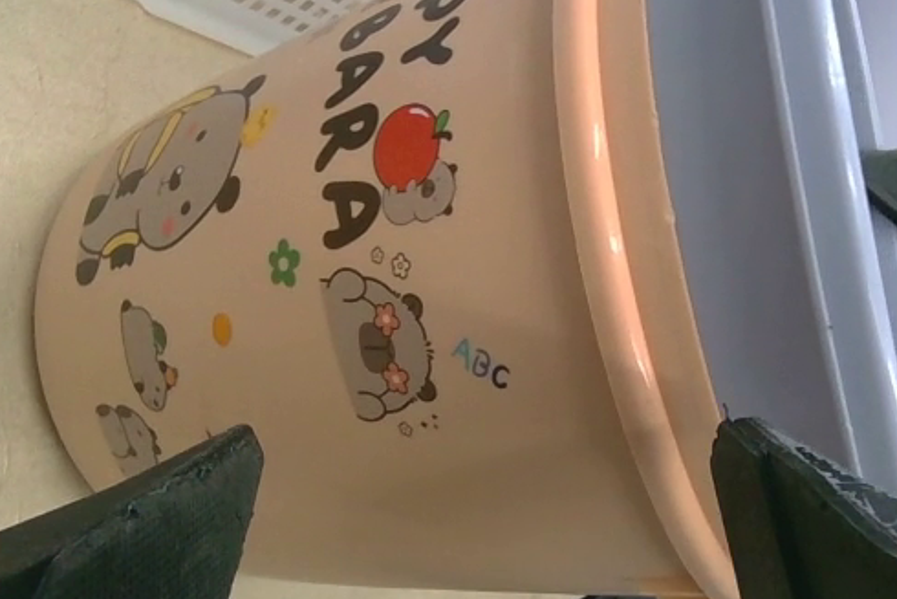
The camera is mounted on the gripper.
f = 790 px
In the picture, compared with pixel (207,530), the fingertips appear higher.
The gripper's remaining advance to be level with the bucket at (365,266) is 51 mm.
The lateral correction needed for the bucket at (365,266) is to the left.
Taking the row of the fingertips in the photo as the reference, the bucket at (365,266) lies above it.
